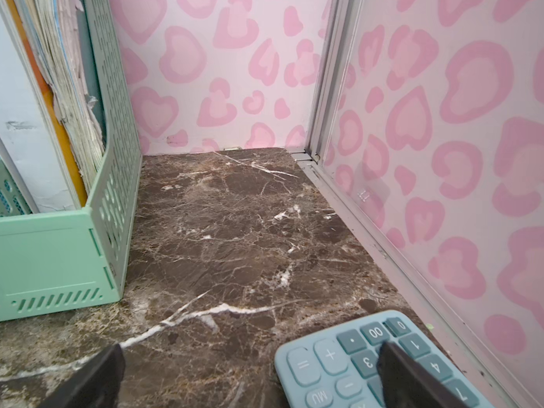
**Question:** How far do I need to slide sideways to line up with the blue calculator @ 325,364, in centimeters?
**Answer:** From here, 5 cm to the right.

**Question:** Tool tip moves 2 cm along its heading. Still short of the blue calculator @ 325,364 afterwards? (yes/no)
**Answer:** yes

